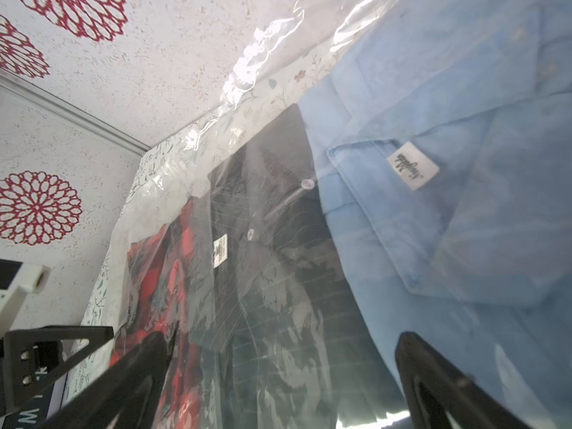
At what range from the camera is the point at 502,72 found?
0.15m

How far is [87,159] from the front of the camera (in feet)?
2.18

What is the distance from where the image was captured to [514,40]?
0.15 m

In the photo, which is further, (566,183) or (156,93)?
(156,93)

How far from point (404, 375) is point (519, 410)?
2.77 inches

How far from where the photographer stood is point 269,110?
334mm

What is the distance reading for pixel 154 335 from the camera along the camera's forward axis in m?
0.09

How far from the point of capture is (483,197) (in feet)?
0.47

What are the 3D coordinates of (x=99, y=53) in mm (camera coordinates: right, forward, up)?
(-353, 444, 285)

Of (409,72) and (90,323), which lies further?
(90,323)

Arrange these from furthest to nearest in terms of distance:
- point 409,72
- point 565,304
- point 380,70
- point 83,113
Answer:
1. point 83,113
2. point 380,70
3. point 409,72
4. point 565,304

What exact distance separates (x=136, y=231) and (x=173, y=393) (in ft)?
1.20

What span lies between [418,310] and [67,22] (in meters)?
0.63

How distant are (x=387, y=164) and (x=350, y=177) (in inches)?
1.21

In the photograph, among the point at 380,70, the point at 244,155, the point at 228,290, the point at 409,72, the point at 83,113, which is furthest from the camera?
the point at 83,113

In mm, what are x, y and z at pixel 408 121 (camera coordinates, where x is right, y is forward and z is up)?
(94, 183, 66)

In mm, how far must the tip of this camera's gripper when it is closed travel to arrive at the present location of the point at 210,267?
225

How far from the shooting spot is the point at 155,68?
45.5cm

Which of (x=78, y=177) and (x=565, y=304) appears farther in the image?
(x=78, y=177)

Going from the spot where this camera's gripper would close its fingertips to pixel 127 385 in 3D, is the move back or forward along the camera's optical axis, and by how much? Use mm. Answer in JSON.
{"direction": "back", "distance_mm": 23}

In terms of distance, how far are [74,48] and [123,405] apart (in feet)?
2.02

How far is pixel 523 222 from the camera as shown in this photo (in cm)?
13.2

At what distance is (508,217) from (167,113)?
647mm

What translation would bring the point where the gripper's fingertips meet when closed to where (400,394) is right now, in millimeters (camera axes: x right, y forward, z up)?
(68, 48, -50)

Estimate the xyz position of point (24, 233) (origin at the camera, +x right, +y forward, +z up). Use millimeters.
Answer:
(-632, 572, -43)

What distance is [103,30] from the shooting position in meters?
0.40

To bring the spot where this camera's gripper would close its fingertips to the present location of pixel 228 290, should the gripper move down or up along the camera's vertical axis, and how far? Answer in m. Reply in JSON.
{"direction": "down", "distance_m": 0.029}
